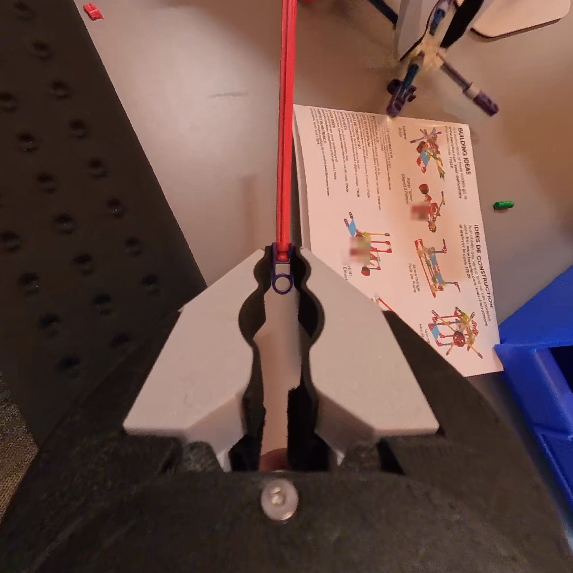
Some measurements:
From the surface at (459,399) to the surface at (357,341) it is 2.6 centimetres.
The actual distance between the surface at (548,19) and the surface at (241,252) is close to 40.8 centimetres.
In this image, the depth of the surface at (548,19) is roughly 32.0 centimetres.
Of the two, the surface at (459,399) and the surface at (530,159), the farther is the surface at (530,159).
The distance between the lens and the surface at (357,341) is 8.4 centimetres.
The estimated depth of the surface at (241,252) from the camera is 19.8 centimetres.
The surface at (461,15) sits 22.1 centimetres from the camera.
